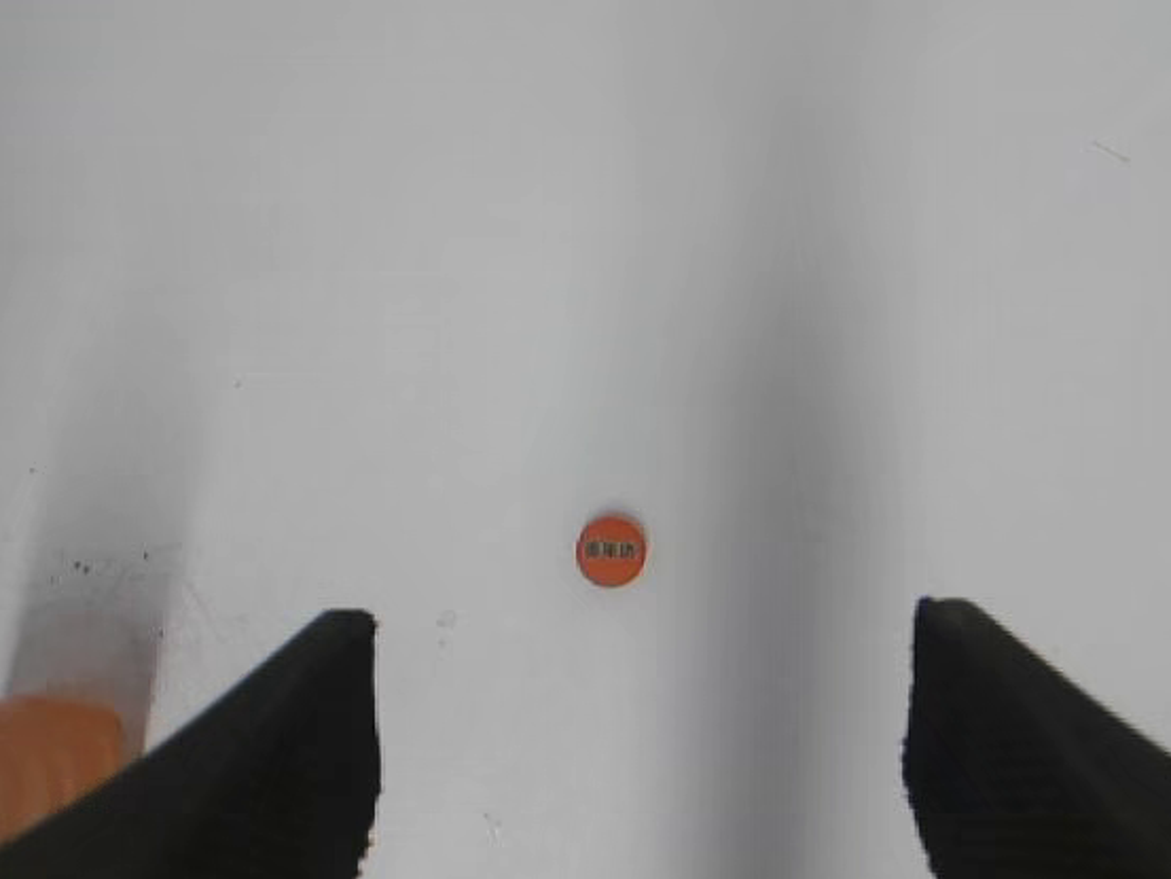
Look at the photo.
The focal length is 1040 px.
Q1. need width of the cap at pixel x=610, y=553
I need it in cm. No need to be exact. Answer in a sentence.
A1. The real-world width of the cap at pixel x=610, y=553 is close to 3 cm.

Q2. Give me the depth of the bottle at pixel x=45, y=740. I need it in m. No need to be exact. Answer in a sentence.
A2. From the viewpoint of this photo, the bottle at pixel x=45, y=740 is 0.37 m away.

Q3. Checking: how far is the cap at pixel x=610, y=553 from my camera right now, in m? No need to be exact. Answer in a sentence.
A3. From where the picture was taken, the cap at pixel x=610, y=553 is about 0.43 m away.

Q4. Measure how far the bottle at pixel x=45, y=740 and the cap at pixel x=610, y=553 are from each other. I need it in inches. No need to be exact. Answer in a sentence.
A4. The estimated distance from the cap at pixel x=610, y=553 to the bottle at pixel x=45, y=740 is 8 in.

